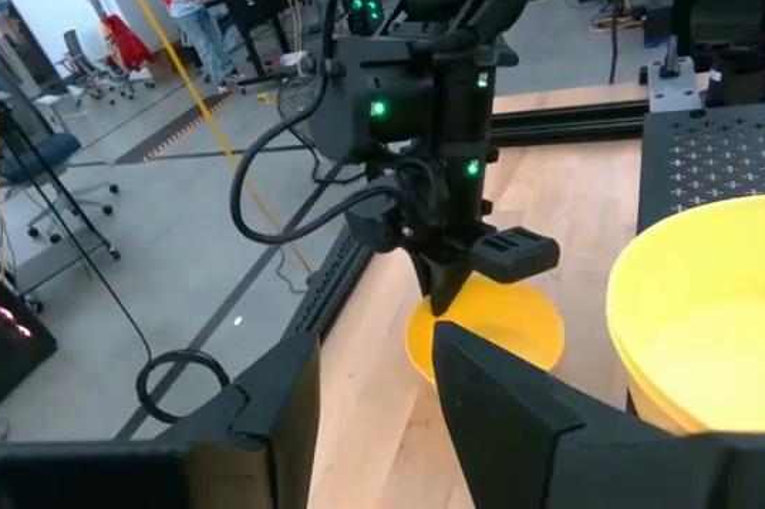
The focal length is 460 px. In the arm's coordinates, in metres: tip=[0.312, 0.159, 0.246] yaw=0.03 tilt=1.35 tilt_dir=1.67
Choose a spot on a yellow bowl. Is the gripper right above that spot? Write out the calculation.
Yellow bowl: at (693, 290)
Spot straight below the gripper: below the image
Offset right in the image: about 0.106 m
Offset up in the image: about 0.048 m
Image right, in the arm's axes = (cos(yaw), sin(yaw)) = (cos(0.03), sin(0.03)) = (1.000, 0.030)
Image up, in the arm's axes = (-sin(yaw), cos(yaw)) = (-0.030, 1.000)
Move = offset right * image right + offset up * image up = 0.106 * (1.000, 0.030) + 0.048 * (-0.030, 1.000) = (0.105, 0.051) m
New position = tip + move = (0.312, 0.159) + (0.105, 0.051) = (0.417, 0.210) m
Distance to move = sqrt(0.105^2 + 0.051^2) = 0.117 m
Lined up (within 0.02 m)? 0.117 >= 0.02, so no
